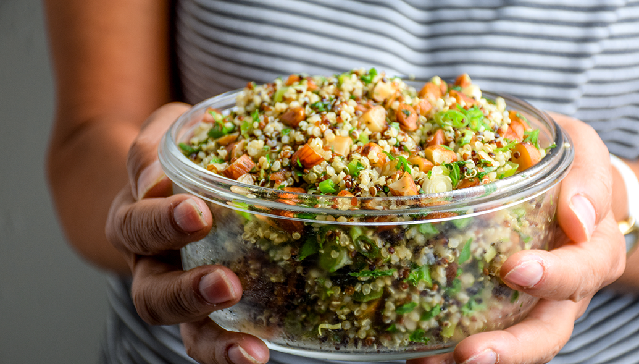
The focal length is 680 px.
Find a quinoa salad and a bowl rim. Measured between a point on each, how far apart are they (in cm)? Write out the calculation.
Quinoa salad: at (360, 170), depth: about 25.0 cm
Bowl rim: at (340, 204), depth: about 22.9 cm
Offset in the image plane: about 1.4 cm
Depth offset = 25.0 - 22.9 = 2.1 cm
Distance = sqrt(offset in the image plane^2 + depth offset^2) = sqrt(1.4^2 + 2.1^2) = 2.5 cm
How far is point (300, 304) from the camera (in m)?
0.247
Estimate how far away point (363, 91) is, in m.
0.317
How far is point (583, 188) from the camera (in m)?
0.290
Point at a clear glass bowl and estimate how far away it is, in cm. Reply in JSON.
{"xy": [370, 254], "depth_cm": 23.4}
